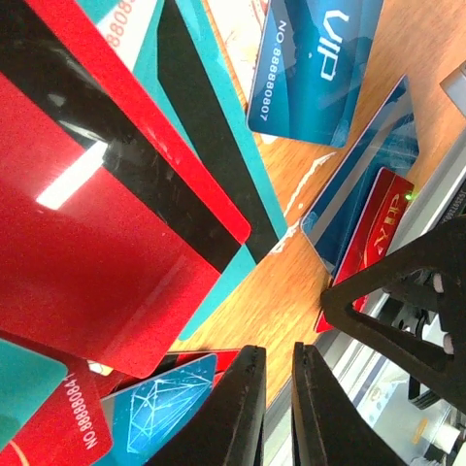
How distant is the red VIP card seen at x=390, y=194 from the gripper fingertips?
Answer:
Something like 12.6 centimeters.
